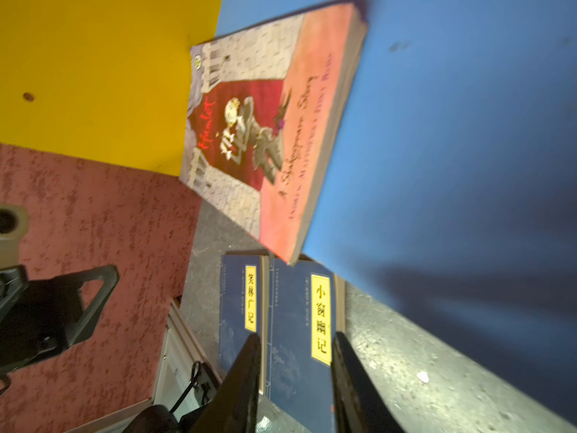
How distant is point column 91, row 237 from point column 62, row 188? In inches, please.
4.0 inches
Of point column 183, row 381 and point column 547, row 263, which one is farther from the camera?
point column 183, row 381
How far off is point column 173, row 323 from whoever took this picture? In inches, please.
25.0 inches
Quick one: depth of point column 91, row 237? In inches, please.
19.8 inches
